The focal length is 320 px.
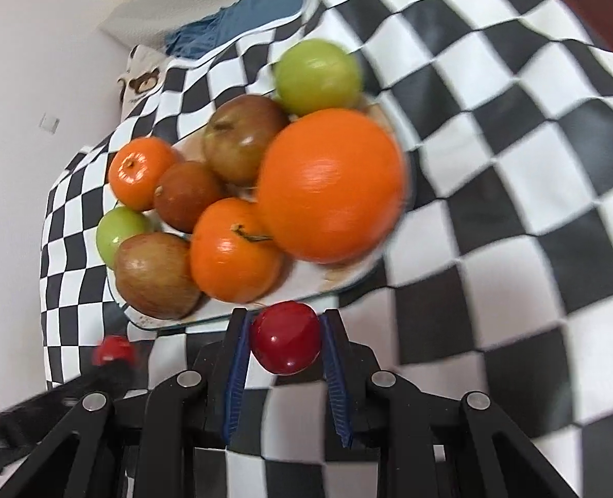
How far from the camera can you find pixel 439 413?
70 mm

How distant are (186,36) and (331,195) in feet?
5.267

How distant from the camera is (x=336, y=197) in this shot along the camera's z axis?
138 millimetres

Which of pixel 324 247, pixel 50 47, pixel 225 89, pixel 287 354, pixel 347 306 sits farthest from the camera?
pixel 50 47

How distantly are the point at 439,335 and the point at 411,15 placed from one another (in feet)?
0.648

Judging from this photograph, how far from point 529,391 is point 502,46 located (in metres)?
0.184

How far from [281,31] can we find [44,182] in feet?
3.909

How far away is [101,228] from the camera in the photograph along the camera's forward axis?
23.3 cm

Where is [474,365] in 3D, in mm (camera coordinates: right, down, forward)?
(71, 49, 114)

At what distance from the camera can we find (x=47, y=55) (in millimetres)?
906

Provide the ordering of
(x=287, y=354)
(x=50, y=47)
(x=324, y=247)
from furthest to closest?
1. (x=50, y=47)
2. (x=324, y=247)
3. (x=287, y=354)

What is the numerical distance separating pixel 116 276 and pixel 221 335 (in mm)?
86

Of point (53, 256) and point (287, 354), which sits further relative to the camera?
point (53, 256)

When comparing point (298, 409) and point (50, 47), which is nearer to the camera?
point (298, 409)

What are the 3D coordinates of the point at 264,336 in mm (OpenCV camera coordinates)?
(-15, 32, 113)

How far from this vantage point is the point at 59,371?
0.257m

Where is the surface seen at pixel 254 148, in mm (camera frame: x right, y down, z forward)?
(-30, -59, 178)

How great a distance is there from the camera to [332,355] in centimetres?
9.4

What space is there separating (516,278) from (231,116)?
0.181 meters

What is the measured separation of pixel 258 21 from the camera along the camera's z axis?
0.974 meters

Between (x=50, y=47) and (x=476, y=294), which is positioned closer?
(x=476, y=294)

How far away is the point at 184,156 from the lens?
0.831 feet

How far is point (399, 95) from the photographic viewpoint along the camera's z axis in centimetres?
18.1
